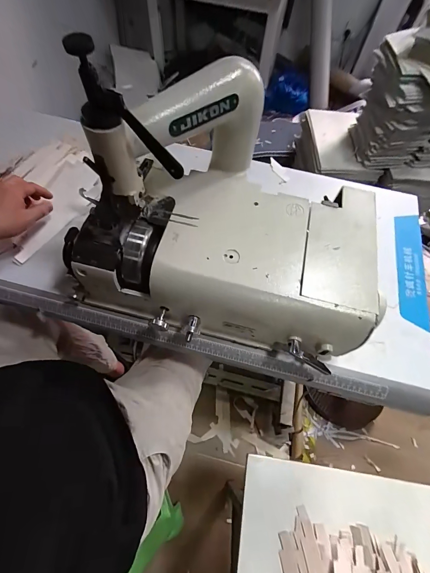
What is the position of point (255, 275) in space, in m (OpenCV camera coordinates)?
(0.060, -0.016, 0.404)

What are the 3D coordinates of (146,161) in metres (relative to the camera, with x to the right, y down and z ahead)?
(-0.121, -0.222, 0.483)

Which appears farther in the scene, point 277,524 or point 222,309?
point 277,524

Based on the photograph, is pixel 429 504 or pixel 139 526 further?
pixel 429 504

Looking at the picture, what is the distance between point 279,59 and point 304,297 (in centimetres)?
198.6

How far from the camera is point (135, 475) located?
42.9cm

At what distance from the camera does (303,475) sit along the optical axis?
58.5cm

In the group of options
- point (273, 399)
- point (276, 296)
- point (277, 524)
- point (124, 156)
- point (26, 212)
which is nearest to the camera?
point (124, 156)

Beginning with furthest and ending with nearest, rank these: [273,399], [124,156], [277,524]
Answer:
[273,399]
[277,524]
[124,156]

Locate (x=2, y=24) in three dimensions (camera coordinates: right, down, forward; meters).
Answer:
(-0.410, -0.505, 0.525)

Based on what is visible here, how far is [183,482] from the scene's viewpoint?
3.228 feet

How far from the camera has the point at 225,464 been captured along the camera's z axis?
1005 millimetres

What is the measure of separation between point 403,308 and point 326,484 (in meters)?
0.41

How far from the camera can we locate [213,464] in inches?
39.62

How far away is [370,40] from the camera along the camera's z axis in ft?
6.28

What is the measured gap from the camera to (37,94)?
2.052 ft

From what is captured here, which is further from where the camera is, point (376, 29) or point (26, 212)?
point (376, 29)

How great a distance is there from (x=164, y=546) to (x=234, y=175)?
3.761 feet

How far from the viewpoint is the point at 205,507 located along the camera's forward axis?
949 mm

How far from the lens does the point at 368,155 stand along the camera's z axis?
105.6 cm

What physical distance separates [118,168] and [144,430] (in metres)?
0.40

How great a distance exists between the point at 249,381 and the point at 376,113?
1167 millimetres

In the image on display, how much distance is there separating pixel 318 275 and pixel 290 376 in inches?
7.85
